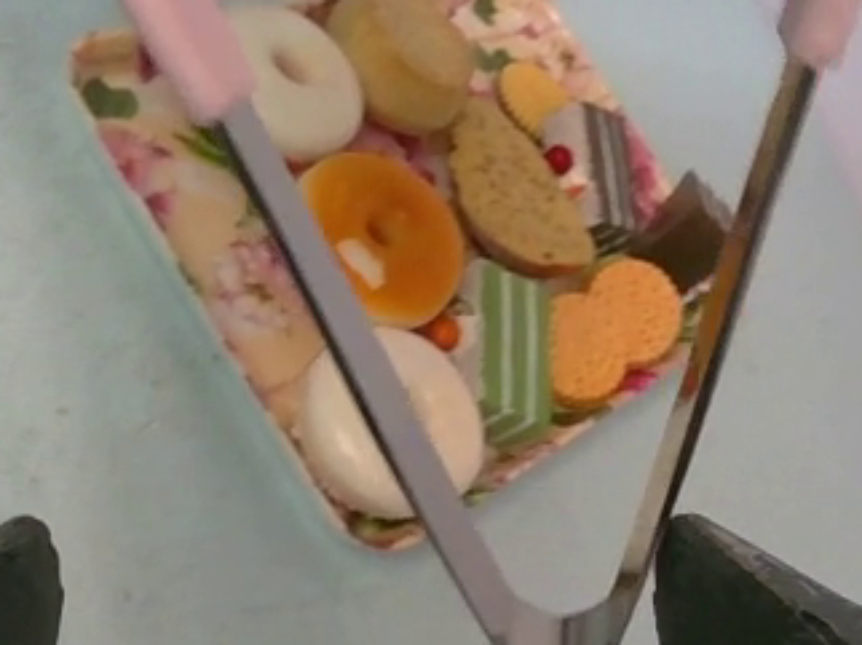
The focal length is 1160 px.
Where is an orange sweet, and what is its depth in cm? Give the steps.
Position in the image: (381, 207)
Edge pixels: (350, 153), (438, 312)
Size in the image = sqrt((438 - 350)^2 + (312 - 153)^2) = 182 px
Actual size: about 6.8 cm
Depth = focal length * actual size / size in the image = 1160 * 6.8 / 182 = 43.3 cm
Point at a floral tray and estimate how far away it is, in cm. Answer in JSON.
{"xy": [207, 226], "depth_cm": 41.8}
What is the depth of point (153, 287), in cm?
39.8
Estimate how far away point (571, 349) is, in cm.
47.5
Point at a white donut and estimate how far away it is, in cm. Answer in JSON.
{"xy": [301, 68], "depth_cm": 44.1}
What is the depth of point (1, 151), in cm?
38.8
